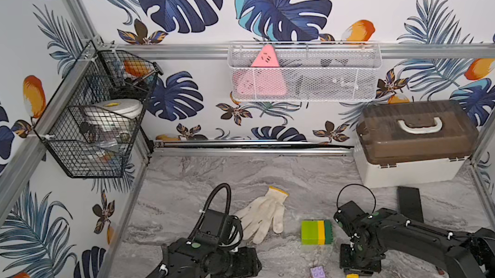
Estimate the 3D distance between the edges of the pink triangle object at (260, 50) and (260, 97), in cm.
11.9
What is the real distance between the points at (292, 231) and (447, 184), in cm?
55.0
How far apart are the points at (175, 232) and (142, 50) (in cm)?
52.5
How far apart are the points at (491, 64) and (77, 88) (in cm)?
110.6
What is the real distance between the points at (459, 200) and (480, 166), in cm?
23.7
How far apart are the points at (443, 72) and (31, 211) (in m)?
1.110
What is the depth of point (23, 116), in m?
0.717
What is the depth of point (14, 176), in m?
0.648
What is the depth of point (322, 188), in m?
1.151
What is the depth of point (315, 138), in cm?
127.8
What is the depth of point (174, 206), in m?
1.101
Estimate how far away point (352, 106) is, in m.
1.156
